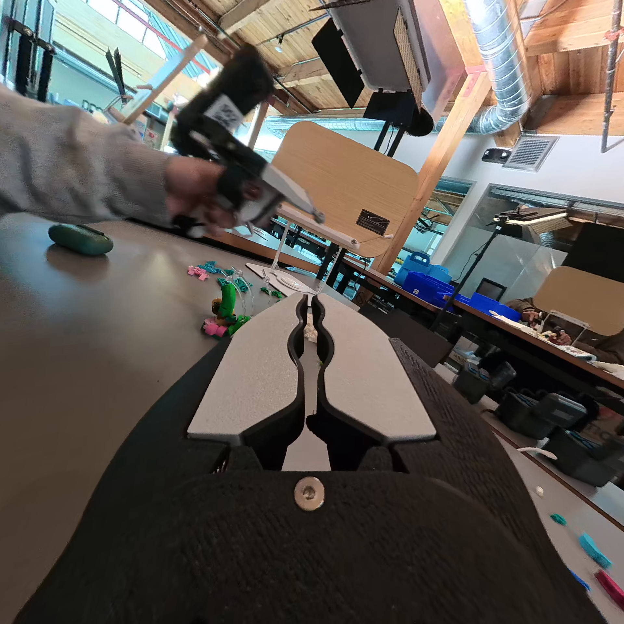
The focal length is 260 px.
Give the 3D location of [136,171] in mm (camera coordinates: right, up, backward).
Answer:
(-164, 131, -244)

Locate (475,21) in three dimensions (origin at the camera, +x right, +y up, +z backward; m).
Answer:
(1.165, 2.065, -1.860)

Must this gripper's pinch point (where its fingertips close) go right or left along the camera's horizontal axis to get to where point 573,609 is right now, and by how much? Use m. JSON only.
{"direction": "right", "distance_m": 0.041}

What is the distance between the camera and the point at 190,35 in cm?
458.7

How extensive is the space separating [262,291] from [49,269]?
1.020 feet

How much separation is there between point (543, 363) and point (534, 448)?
125.7 centimetres

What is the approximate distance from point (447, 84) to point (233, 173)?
3.727m

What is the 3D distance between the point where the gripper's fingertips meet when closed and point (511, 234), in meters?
1.806

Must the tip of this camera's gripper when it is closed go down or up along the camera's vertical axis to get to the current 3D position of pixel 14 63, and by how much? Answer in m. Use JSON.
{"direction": "up", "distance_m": 0.677}

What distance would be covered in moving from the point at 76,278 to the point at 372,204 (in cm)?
55.7

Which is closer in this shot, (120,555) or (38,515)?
(120,555)

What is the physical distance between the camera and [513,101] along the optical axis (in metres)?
2.425

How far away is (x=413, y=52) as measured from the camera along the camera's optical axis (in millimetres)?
639

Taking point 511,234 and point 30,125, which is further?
point 511,234

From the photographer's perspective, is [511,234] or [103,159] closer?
[103,159]

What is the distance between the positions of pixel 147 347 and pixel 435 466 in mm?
247

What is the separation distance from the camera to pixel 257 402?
72 mm

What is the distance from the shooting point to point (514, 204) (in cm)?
357.8

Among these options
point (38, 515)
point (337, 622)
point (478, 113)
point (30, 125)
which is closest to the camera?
point (337, 622)

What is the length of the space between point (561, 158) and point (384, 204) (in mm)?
4011

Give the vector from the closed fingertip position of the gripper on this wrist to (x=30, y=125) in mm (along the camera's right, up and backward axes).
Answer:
(-230, 145, -70)

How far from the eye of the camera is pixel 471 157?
3750mm

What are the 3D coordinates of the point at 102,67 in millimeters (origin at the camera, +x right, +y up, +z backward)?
(-3678, 4307, -4604)

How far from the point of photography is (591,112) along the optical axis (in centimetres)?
290.1

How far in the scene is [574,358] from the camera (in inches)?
48.41

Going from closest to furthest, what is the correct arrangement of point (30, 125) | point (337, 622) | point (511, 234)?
point (337, 622), point (30, 125), point (511, 234)

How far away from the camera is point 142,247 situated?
0.453 metres
